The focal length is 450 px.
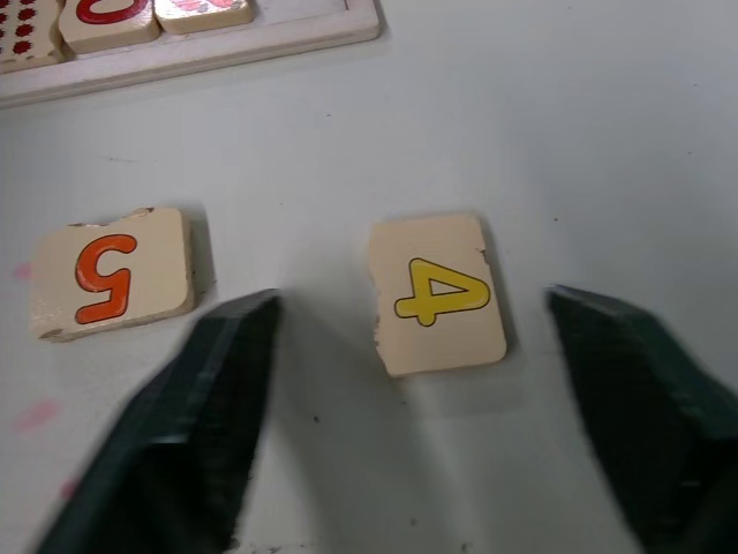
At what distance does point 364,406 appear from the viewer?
94 mm

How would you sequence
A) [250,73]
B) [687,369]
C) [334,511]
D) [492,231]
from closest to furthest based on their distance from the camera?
[687,369] → [334,511] → [492,231] → [250,73]

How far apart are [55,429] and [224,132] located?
0.08 metres

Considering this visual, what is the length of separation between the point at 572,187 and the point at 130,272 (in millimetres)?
109

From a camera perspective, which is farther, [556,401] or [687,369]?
[556,401]

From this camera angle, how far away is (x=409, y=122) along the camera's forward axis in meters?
0.12

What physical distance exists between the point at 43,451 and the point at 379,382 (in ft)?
0.24

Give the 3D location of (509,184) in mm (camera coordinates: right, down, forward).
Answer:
(35, -22, 112)

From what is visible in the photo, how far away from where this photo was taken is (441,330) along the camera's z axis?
0.10 metres

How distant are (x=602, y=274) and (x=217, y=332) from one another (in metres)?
0.09

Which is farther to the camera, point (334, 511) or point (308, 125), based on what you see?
point (308, 125)

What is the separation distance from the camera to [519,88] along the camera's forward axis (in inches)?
4.86

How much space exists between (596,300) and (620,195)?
1.42 inches

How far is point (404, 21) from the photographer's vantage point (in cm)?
13.4

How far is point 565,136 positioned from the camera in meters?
0.12

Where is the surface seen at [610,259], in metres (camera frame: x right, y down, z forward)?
(0.057, -0.003, 0.104)

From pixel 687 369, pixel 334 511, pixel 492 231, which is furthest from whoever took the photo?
pixel 492 231

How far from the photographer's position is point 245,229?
0.362 feet

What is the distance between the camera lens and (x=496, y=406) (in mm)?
93

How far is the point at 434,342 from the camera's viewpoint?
9.7 centimetres

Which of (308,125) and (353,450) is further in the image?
(308,125)

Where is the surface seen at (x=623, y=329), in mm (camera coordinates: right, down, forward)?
(43, 9, 75)

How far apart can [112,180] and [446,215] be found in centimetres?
8.7
